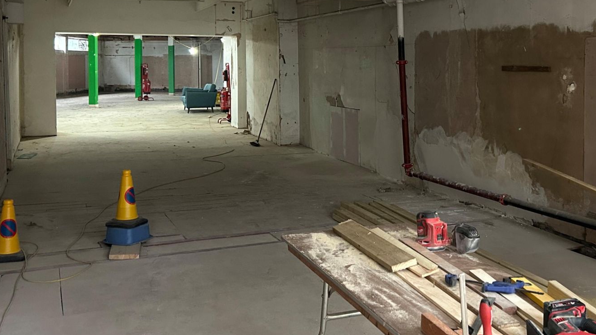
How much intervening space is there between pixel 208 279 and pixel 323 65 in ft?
19.7

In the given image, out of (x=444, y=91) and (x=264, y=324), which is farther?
(x=444, y=91)

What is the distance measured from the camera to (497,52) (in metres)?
6.08

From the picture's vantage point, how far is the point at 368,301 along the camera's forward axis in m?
2.18

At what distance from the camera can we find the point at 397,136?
8.06 metres

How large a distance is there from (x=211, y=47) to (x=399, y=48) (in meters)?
21.0

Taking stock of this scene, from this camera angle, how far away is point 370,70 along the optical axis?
8555mm

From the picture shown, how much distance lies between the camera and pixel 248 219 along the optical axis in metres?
6.30

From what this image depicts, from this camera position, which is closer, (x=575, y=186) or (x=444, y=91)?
(x=575, y=186)

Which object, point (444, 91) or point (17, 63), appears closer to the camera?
point (444, 91)

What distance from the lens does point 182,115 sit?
17.6 m

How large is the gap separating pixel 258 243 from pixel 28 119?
877 cm

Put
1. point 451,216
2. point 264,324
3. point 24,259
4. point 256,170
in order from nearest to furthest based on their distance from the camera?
point 264,324 < point 24,259 < point 451,216 < point 256,170

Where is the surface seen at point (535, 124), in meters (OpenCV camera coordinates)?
(2.01, -0.37, 5.64)

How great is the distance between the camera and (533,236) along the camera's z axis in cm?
547

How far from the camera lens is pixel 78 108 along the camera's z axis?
1967 centimetres

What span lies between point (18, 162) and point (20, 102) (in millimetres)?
3152

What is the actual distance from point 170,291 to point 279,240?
4.30 feet

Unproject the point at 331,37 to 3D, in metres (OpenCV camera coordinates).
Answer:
(0.49, -1.84, 9.68)

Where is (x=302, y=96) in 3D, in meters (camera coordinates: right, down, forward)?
(0.08, -1.17, 11.28)

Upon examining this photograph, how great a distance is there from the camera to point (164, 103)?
71.3 feet

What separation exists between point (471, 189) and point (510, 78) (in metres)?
1.17

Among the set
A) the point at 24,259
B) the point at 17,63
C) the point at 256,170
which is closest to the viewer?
the point at 24,259
